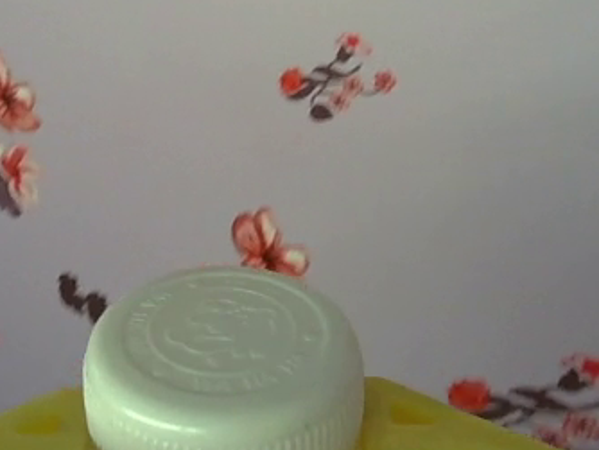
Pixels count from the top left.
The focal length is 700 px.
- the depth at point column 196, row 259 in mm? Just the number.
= 523
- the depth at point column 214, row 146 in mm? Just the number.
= 464
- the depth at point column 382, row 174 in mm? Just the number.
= 426
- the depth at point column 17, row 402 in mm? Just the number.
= 729
